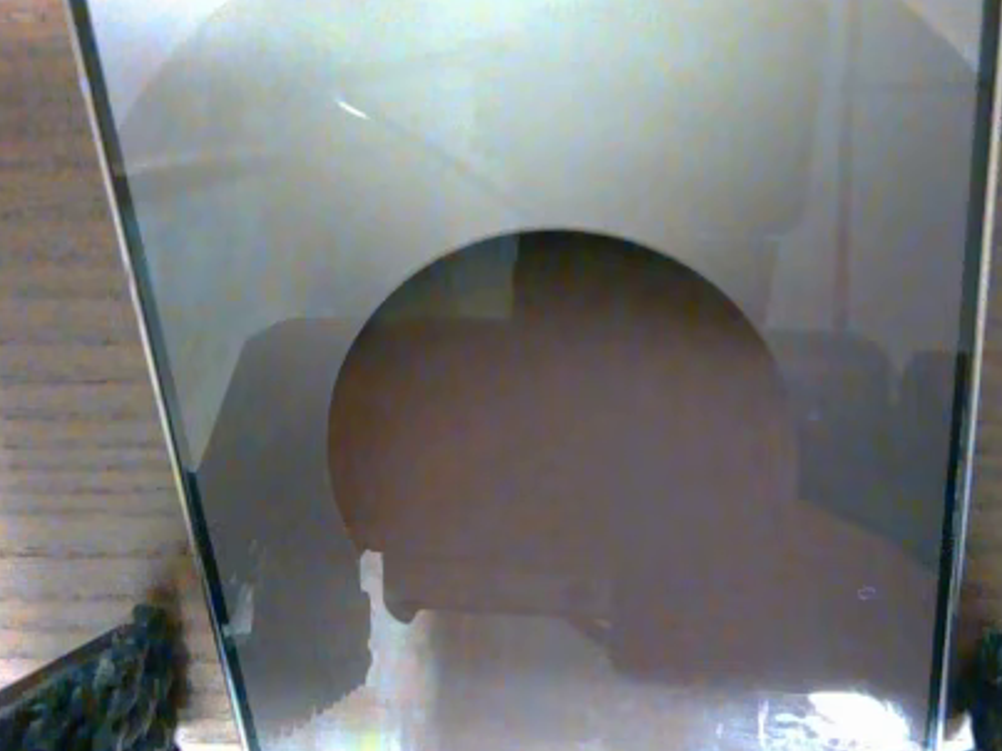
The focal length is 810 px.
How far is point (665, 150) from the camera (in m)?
0.069
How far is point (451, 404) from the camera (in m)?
0.078
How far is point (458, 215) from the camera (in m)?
0.072
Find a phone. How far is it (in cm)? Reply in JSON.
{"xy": [553, 190], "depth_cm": 7.1}
